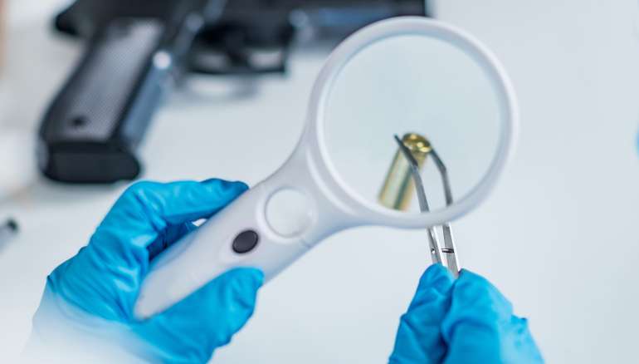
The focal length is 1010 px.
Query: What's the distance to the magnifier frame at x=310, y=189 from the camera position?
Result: about 40.6 cm
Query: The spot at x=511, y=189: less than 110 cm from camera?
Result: yes
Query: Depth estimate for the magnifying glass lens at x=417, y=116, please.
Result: about 42.5 cm
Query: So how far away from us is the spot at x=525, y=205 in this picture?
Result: about 56.2 cm
